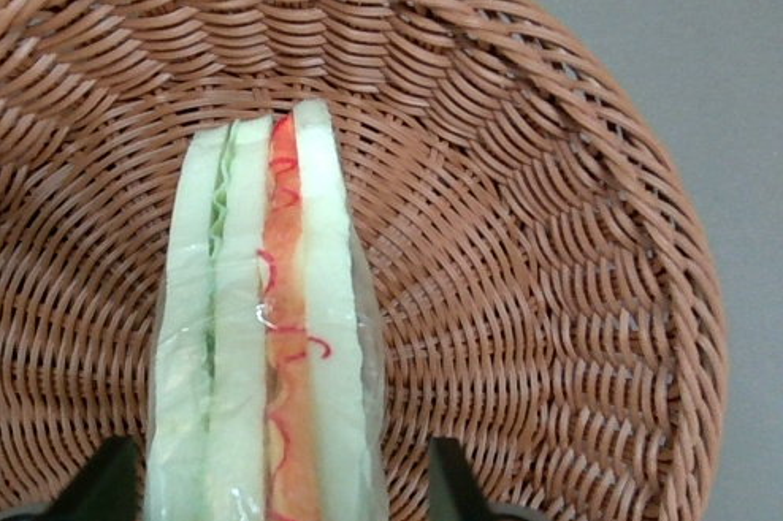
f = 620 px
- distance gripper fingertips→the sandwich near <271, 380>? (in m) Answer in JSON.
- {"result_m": 0.037}
